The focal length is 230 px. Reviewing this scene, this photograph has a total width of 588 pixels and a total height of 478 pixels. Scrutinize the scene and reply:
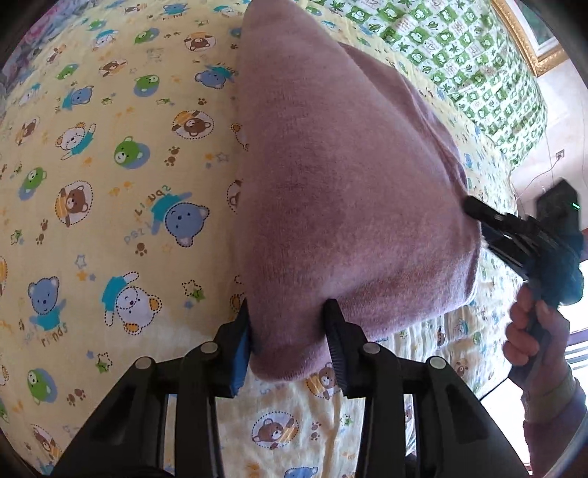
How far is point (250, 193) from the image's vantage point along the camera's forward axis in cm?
9.6

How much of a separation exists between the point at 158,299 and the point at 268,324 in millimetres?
63

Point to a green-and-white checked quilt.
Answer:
[459,55]

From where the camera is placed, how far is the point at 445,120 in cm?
31.4

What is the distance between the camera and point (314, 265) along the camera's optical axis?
0.091m

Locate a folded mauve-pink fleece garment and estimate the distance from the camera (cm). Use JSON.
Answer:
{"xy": [341, 183], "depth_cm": 9.1}

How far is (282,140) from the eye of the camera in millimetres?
90

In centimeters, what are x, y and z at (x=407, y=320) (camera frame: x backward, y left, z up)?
(-14.3, -8.6, -5.3)

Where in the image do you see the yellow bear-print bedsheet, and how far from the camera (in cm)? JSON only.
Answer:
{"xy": [110, 183], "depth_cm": 10.5}

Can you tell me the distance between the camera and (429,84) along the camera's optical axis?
1.032ft

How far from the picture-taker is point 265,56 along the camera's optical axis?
3.94 inches

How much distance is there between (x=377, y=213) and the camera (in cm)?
10.1

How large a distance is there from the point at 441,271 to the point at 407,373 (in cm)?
10.6

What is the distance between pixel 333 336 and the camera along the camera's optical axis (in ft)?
0.290

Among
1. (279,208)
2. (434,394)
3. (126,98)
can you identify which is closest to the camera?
(434,394)

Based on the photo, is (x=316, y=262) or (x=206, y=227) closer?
(x=316, y=262)

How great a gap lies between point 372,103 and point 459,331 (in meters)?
0.278

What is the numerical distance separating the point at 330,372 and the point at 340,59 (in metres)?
0.213

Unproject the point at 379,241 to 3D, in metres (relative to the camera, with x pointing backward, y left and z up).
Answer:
(-0.105, -0.044, 0.003)

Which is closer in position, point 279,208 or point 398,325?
point 279,208
